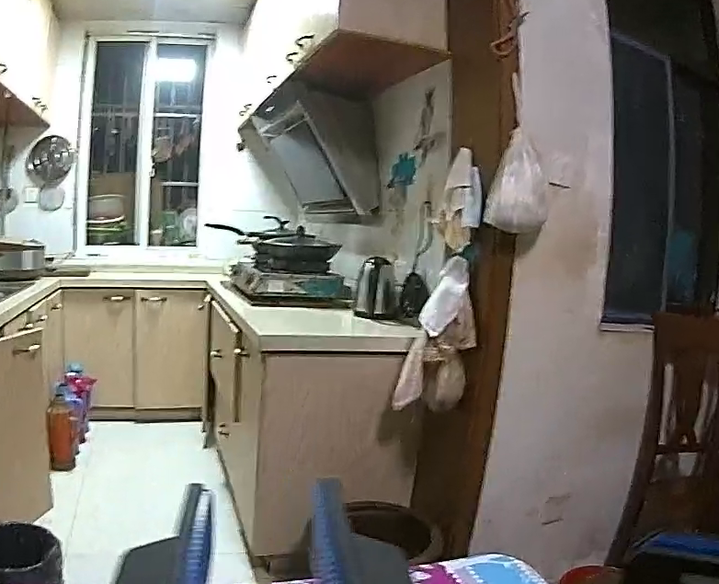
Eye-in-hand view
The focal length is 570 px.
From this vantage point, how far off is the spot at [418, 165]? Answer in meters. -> 1.87 meters
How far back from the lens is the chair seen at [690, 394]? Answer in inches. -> 67 inches
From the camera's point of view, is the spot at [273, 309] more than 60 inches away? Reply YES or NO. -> YES
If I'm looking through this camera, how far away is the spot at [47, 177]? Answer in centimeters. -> 285 centimeters
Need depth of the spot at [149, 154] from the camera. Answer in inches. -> 125 inches
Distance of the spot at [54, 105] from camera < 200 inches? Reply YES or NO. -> YES
